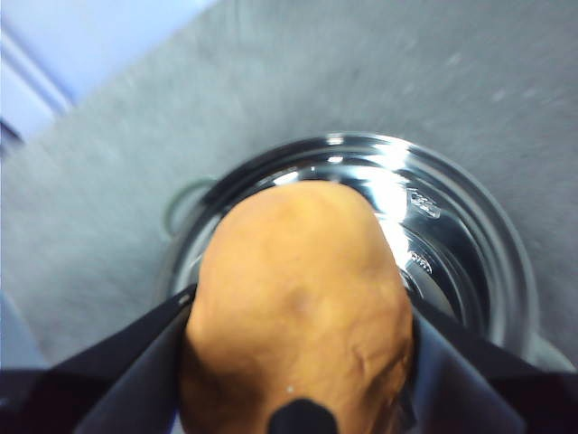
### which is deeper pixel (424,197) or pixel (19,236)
pixel (19,236)

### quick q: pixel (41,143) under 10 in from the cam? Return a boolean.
false

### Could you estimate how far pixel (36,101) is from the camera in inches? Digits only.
43.0

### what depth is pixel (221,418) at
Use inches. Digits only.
3.5

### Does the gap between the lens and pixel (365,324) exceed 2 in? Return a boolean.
true

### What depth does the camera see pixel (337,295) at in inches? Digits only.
3.5

